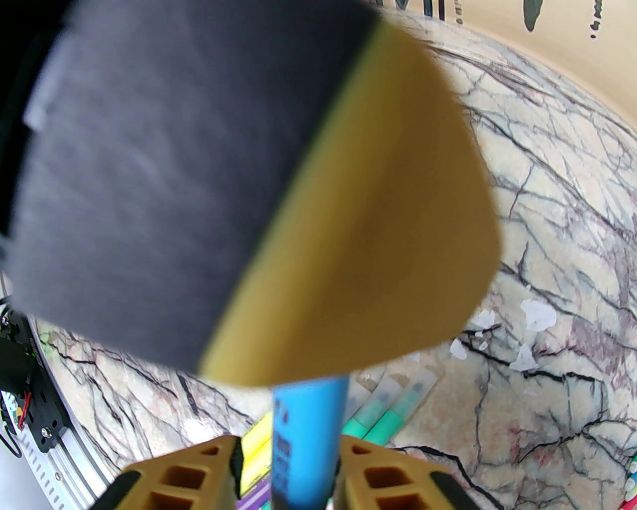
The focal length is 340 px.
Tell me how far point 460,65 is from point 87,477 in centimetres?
61.0

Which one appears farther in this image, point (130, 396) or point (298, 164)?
point (130, 396)

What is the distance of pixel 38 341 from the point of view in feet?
0.97

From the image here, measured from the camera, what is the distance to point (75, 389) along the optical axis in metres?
0.26

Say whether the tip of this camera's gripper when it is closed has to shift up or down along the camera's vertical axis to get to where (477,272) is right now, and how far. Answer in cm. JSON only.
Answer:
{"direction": "up", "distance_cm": 4.7}

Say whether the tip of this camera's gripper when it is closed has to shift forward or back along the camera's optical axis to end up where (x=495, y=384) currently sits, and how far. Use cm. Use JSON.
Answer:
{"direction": "forward", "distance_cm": 9.3}

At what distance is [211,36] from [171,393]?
0.26m

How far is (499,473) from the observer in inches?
6.02

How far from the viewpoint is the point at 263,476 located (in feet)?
0.61

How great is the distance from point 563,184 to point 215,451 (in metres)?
0.34

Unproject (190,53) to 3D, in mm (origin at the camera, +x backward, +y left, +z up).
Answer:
(-21, 7, 16)

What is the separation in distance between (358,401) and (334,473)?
13.1cm

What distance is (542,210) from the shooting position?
0.22 meters

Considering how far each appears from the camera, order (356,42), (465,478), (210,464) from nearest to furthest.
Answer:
(356,42), (210,464), (465,478)

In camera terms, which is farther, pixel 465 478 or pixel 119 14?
pixel 465 478

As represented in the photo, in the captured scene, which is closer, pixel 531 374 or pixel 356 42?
pixel 356 42

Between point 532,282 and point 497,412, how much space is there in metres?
0.10

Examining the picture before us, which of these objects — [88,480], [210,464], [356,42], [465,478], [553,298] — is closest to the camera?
[356,42]

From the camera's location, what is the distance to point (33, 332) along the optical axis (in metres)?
0.30

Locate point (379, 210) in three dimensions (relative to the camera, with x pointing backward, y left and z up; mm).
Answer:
(-24, -7, 3)

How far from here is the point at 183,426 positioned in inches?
8.81

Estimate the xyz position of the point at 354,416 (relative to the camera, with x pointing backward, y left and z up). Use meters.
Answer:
(-0.193, -0.043, -0.100)

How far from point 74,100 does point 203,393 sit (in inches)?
9.58

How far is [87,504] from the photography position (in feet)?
0.67

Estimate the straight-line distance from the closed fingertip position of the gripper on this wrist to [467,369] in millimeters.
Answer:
162

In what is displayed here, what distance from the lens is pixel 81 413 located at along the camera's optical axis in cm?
24.7

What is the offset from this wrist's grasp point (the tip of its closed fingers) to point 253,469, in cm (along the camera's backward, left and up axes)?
(-9.8, 2.4, -9.1)
